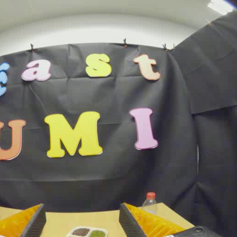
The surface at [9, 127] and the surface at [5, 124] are two inches apart.
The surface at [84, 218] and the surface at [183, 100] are forty-three inches apart.
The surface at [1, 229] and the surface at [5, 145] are thirty-seven inches apart.
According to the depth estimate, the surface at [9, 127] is thirty-one inches from the camera.
